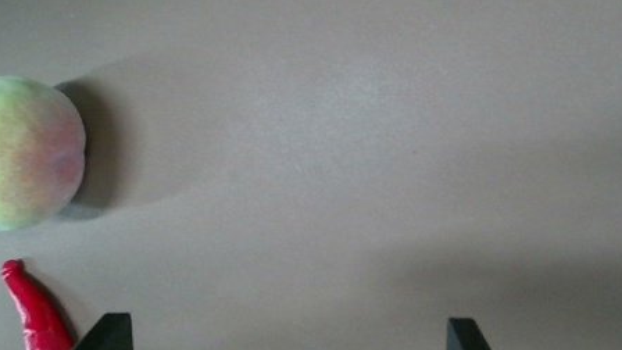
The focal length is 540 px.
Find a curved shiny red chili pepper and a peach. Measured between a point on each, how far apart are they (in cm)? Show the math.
Curved shiny red chili pepper: pixel (46, 339), depth ≈ 30.7 cm
Peach: pixel (0, 143), depth ≈ 25.2 cm
Difference in the image plane ≈ 11.4 cm
Depth difference = 30.7 - 25.2 = 5.5 cm
Distance = √(difference in the image plane² + depth difference²) = √(11.4² + 5.5²) = 12.7 cm
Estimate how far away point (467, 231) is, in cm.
24.3
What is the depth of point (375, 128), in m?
0.256
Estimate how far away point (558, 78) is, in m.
0.229
